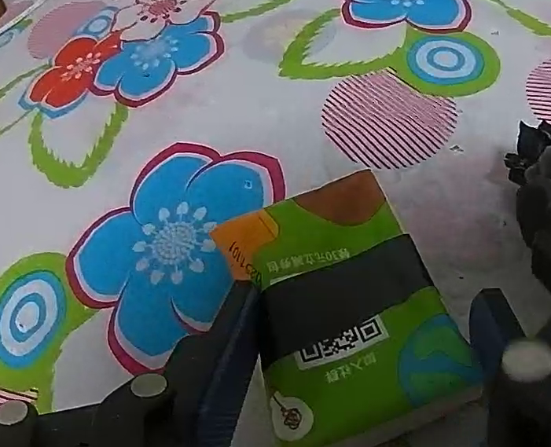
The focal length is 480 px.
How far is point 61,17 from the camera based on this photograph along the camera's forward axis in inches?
11.70

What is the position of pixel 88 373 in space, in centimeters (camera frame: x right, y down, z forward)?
(-6.3, 5.0, 14.7)

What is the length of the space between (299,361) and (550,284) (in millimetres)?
58

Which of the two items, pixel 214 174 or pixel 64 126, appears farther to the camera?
pixel 64 126

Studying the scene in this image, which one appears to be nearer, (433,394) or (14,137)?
(433,394)

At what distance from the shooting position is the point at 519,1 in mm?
213

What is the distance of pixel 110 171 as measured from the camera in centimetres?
19.8

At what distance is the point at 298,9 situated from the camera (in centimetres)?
24.1

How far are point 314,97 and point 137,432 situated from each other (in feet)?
0.52

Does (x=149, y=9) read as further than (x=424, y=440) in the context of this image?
Yes

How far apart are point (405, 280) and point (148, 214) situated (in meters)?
0.10

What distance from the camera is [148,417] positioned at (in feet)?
0.25

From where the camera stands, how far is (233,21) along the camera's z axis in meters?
0.25

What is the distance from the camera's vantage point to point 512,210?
14.7 centimetres

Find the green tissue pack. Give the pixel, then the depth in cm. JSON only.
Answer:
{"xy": [350, 311], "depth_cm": 11.6}

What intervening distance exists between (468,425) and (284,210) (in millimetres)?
78

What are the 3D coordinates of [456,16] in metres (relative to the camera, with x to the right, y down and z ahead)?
(0.089, -0.104, 0.214)

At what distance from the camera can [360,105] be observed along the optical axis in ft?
0.62
